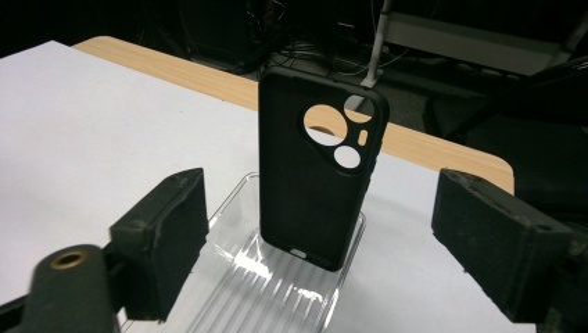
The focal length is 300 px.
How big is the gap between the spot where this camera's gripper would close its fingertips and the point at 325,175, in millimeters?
92

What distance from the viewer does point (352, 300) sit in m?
0.244

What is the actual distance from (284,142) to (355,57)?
188.7 cm

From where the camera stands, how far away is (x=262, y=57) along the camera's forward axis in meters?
1.803

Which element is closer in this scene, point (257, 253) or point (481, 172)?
point (257, 253)

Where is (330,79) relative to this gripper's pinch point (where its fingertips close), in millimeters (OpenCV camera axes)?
(11, -53, 49)

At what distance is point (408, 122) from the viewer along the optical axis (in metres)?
1.477

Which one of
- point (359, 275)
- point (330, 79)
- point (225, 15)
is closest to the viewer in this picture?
point (330, 79)

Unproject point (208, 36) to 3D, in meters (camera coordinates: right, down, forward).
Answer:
(-0.457, -0.697, 1.622)

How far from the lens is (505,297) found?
0.069m

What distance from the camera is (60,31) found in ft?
4.100

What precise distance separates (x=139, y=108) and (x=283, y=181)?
0.308m

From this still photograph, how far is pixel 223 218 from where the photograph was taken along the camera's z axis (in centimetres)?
22.9

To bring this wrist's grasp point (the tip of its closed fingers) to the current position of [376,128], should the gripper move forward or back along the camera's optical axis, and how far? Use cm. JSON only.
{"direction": "forward", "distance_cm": 5.1}

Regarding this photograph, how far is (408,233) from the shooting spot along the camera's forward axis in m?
0.290

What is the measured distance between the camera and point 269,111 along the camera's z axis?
18.7 centimetres

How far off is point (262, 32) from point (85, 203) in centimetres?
172.2

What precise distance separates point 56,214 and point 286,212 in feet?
0.779

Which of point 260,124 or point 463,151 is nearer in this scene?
point 260,124

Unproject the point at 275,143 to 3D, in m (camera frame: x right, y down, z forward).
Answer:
(-0.012, -0.015, 0.202)

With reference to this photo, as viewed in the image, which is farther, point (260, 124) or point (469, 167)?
point (469, 167)

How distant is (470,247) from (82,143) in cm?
42.8

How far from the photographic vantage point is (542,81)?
441 mm

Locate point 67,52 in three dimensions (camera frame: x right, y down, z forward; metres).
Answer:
(-0.408, -0.206, 0.540)

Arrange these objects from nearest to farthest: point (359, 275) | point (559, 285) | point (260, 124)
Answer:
1. point (559, 285)
2. point (260, 124)
3. point (359, 275)

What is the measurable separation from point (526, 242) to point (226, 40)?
1.762 m

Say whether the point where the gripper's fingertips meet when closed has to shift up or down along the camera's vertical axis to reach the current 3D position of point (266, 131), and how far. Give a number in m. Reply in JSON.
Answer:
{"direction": "up", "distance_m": 0.029}
